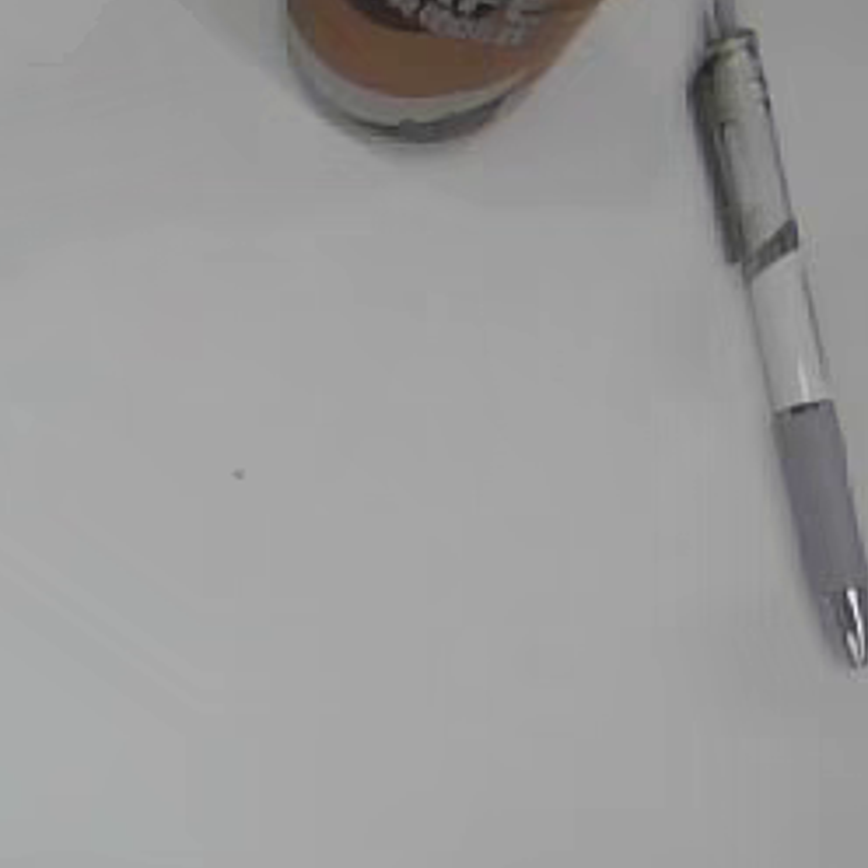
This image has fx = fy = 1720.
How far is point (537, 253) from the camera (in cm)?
36.7
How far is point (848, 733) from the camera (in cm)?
36.2
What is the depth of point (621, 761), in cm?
35.2
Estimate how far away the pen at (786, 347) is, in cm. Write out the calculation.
Real size ≈ 15.1 cm
Opposite edges: (710, 0), (856, 667)
Size in the image = sqrt((856 - 710)^2 + (667 - 0)^2) = 683 px
Depth = focal length * real size / size in the image = 1720 * 15.1 / 683 = 38.0 cm
